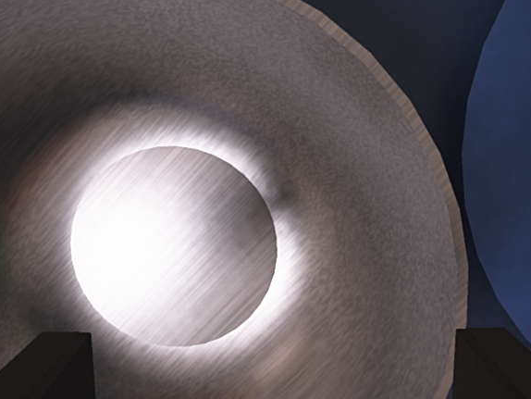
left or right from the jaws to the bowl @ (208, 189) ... Left.
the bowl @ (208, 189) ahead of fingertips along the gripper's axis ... 2.9 in.
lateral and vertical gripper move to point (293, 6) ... Right: 0.2 in; up: 3.4 in.
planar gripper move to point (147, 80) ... Left: 1.7 in; up: 2.8 in.
